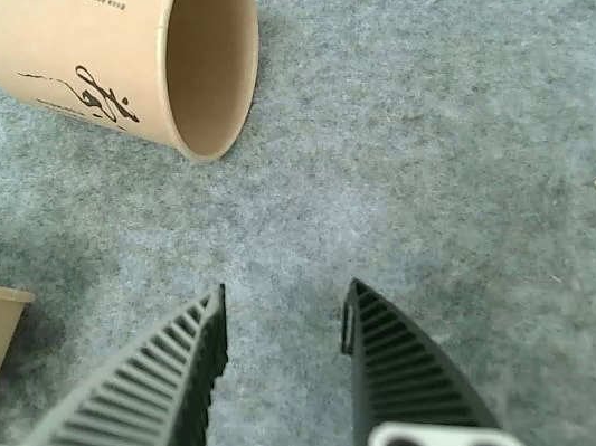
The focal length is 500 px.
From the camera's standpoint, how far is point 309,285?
0.589ft

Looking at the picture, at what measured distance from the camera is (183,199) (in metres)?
0.192

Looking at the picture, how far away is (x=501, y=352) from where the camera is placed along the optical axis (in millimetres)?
169

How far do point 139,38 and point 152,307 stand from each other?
0.299 feet

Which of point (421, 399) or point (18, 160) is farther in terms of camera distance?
point (18, 160)

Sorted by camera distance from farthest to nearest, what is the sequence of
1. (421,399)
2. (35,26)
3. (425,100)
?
(425,100) > (35,26) > (421,399)

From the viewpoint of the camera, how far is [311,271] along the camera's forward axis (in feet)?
0.594

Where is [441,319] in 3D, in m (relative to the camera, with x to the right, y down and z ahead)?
(0.048, 0.032, 0.173)

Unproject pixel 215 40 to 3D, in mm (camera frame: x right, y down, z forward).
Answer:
(-33, -73, 201)

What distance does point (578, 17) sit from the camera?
0.210m

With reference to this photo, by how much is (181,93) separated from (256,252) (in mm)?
73

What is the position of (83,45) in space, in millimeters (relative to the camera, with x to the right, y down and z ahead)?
(-68, -56, 158)

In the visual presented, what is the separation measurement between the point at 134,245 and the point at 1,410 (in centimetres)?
7.1

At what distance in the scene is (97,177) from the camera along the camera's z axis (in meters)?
0.198

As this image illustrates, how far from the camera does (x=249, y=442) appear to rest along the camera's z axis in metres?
0.164

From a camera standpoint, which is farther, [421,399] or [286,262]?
[286,262]

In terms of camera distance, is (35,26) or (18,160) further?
(18,160)

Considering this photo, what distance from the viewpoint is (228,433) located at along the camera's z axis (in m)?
0.166

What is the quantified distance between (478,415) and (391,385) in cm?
1.5

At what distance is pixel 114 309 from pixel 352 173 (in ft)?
0.331

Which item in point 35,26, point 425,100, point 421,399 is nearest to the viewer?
point 421,399

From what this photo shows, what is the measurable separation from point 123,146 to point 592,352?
7.23 inches

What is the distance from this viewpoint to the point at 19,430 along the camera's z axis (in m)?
0.169
